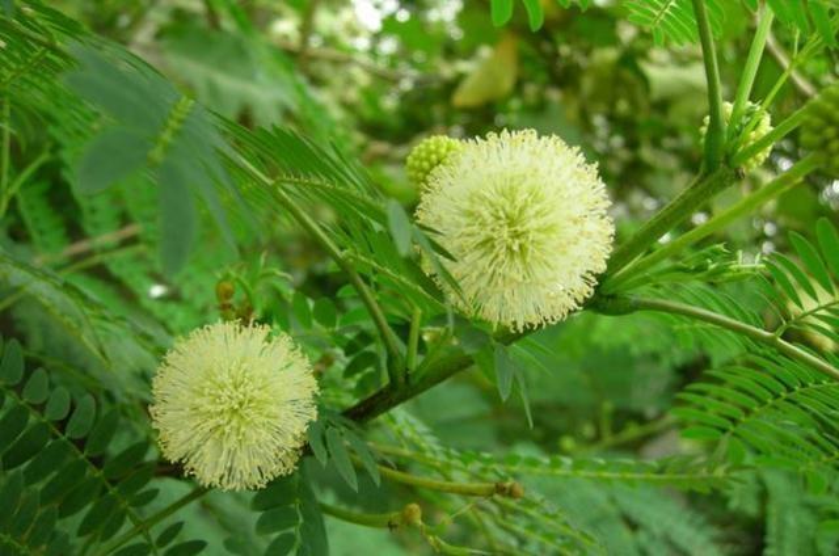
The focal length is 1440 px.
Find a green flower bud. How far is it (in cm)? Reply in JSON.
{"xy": [742, 127], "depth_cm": 16.5}
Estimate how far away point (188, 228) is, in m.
0.12
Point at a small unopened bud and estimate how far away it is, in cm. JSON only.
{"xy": [429, 158], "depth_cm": 18.0}
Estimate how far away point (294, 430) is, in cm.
16.8
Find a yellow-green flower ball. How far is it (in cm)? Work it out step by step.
Pixel: (519, 227)
Endpoints: (483, 140), (553, 321)
Apparent span = √((553 − 483)² + (321 − 140)²) = 194 px
Real span ≈ 2.2 cm
Depth = focal length × real span / apparent span = 1440 × 2.2 / 194 = 16.3 cm
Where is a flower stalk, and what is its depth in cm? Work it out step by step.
Pixel: (720, 220)
Endpoints: (610, 286), (817, 160)
Apparent span = √((817 − 610)² + (286 − 160)²) = 242 px
Real span ≈ 2.7 cm
Depth = focal length × real span / apparent span = 1440 × 2.7 / 242 = 16.1 cm
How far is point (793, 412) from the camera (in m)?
0.18
